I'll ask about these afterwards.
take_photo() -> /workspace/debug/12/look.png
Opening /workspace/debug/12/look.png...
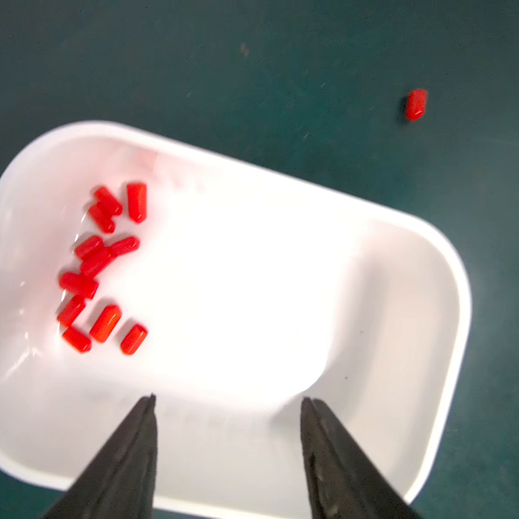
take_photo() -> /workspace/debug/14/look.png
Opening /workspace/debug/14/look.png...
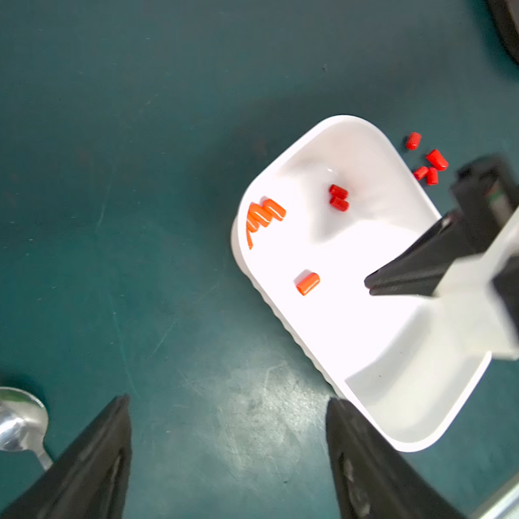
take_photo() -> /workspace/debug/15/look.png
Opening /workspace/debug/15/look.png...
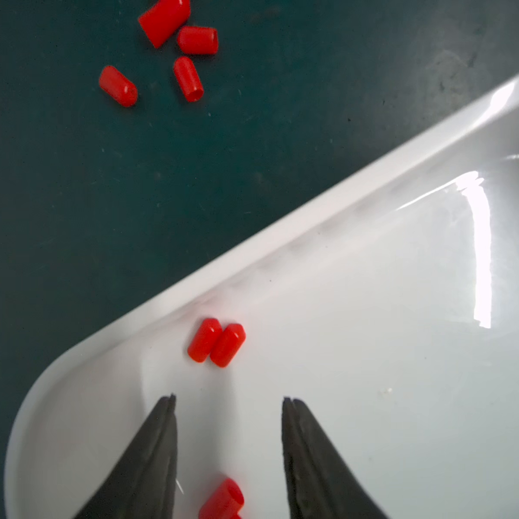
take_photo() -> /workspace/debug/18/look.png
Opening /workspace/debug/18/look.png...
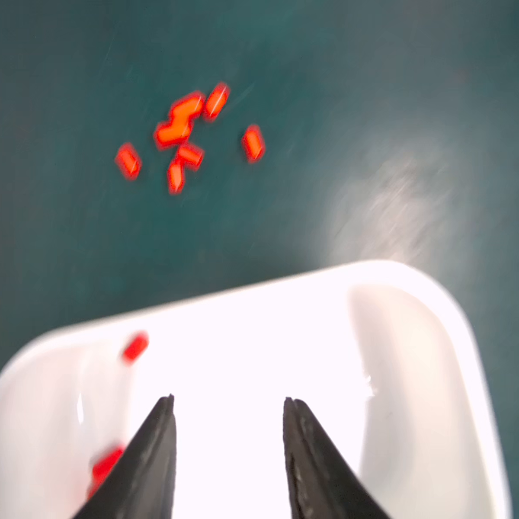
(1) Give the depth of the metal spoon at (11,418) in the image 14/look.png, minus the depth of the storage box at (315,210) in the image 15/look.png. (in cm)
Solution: 14.0
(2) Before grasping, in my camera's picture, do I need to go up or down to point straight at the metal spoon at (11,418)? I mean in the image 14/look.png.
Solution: down
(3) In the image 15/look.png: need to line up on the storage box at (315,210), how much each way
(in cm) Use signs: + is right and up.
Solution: 1.9, 6.6
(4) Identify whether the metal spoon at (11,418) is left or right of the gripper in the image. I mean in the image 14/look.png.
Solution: left
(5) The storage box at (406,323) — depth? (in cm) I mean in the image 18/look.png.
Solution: 18.2
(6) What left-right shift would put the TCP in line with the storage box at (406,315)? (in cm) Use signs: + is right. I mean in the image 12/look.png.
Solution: 11.5
